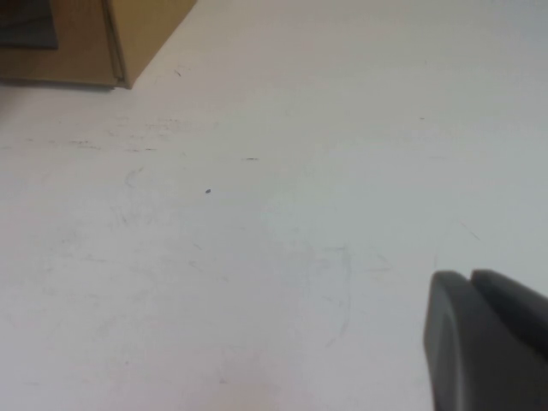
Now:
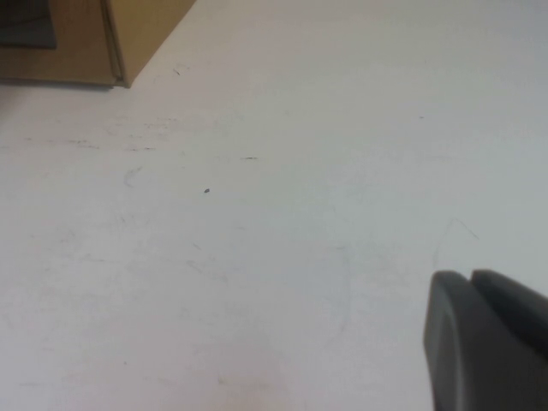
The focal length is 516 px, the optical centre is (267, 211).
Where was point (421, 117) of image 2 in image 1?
[422, 119]
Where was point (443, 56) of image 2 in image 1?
[443, 57]
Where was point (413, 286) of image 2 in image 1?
[414, 287]
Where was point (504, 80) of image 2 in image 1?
[505, 82]
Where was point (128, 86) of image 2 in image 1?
[130, 87]
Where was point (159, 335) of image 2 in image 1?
[161, 335]
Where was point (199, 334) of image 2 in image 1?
[201, 334]
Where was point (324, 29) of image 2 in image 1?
[324, 31]
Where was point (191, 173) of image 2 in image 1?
[192, 174]
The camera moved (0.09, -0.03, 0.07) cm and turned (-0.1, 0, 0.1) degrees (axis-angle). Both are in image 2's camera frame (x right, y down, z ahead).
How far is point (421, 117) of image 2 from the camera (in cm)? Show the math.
In image 1: (422, 119)
Lens distortion: small
With the camera's turn undone = (422, 119) rotated by (0.1, 0, -0.1) degrees = (422, 118)
Shift in x = 422 - 421 = 1 px, too small to triangulate
Estimated depth ≈ 41.4 cm
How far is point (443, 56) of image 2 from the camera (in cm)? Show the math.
In image 1: (443, 57)
Lens distortion: small
With the camera's turn undone = (443, 57) rotated by (0.1, 0, -0.1) degrees = (443, 56)
Shift in x = 443 - 443 = 0 px, too small to triangulate
Estimated depth ≈ 49.6 cm
